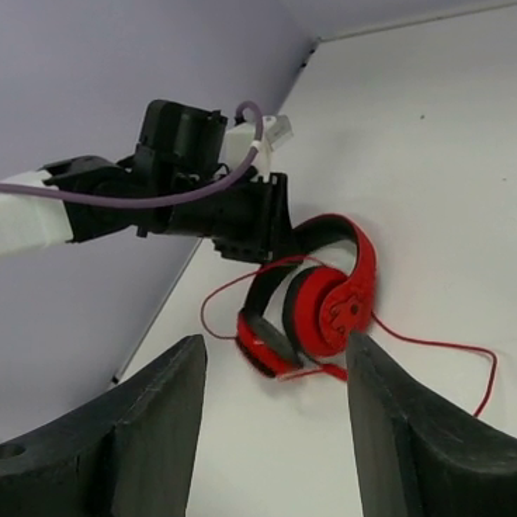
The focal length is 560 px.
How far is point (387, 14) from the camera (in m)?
0.814
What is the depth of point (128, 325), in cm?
87.3
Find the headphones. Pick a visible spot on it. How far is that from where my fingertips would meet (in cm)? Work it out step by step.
Where the fingertips would meet: pixel (275, 344), depth ≈ 14.9 cm
Headphones: pixel (328, 304), depth ≈ 50.2 cm
Ahead = object depth - fingertip depth = 50.2 - 14.9 = 35.3 cm
Right of the fingertips ≈ 3.5 cm
Down from the fingertips ≈ 0.9 cm
Distance = √(ahead² + right² + down²) = √(35.3² + 3.5² + 0.9²) = 35.5 cm
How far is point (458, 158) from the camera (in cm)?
58.6
